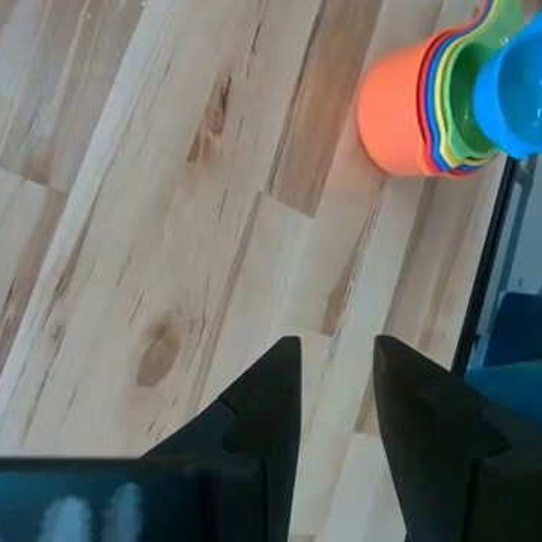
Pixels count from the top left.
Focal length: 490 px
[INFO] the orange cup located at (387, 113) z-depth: 285 mm
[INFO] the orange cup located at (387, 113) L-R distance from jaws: right: 42 mm
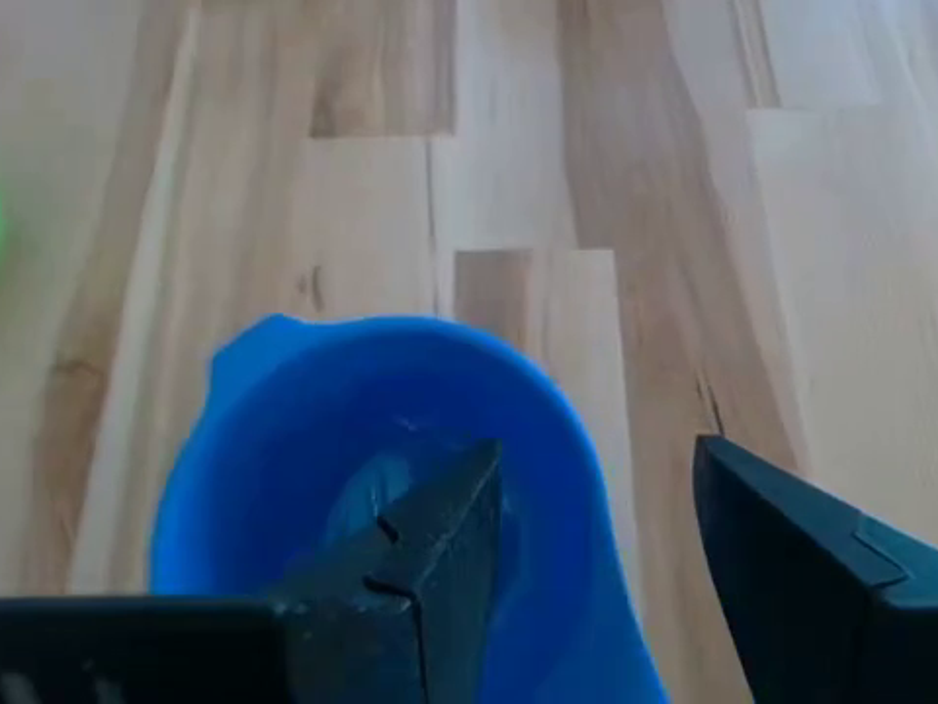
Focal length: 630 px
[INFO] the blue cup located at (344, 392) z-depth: 125 mm
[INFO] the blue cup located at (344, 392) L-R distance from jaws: left: 50 mm
